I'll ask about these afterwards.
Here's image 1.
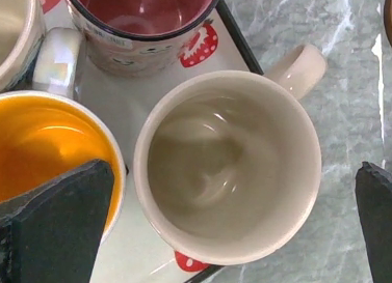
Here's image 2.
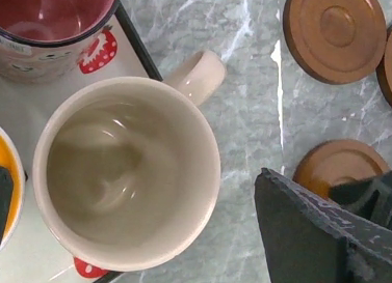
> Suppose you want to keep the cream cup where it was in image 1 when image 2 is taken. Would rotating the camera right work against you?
yes
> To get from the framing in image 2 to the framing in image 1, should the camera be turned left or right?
left
